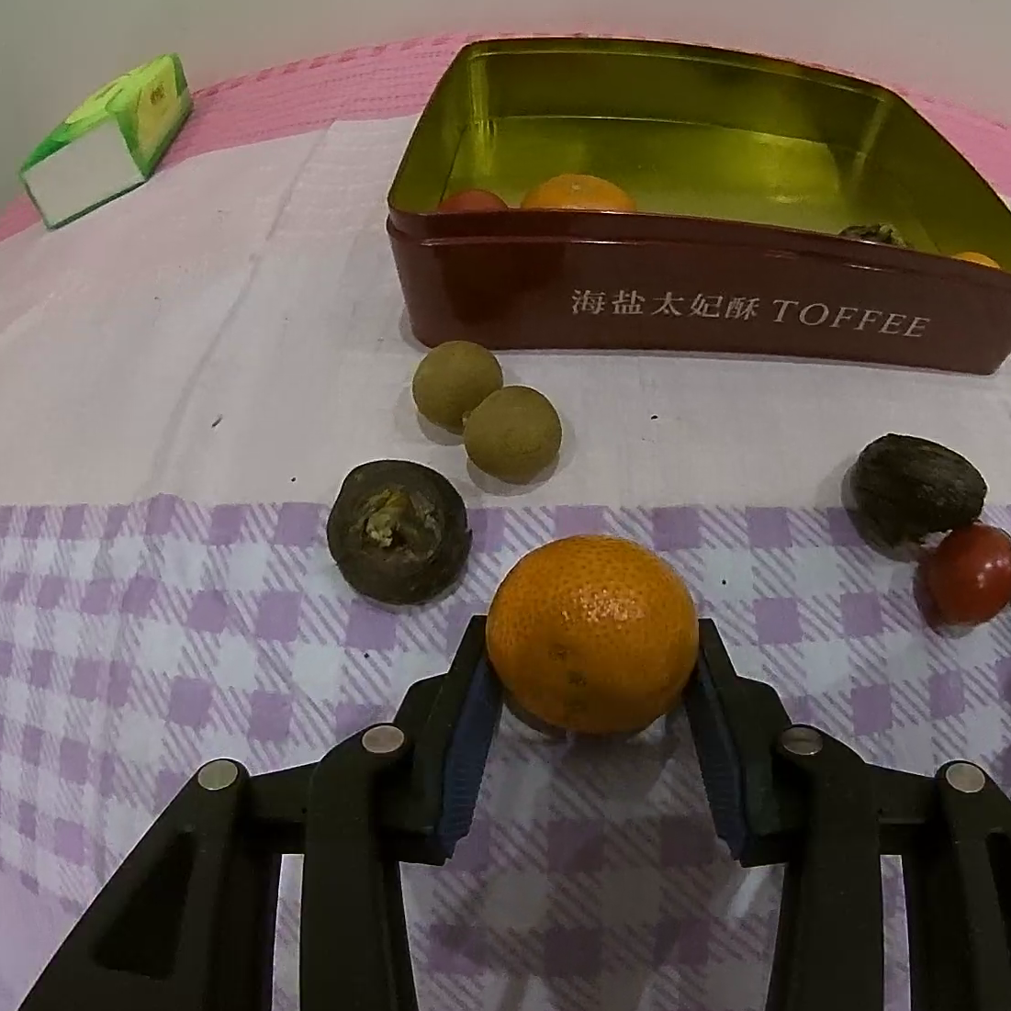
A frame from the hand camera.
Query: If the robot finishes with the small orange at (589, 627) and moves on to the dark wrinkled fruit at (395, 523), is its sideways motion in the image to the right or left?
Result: left
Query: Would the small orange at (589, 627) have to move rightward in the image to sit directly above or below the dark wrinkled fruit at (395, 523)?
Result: no
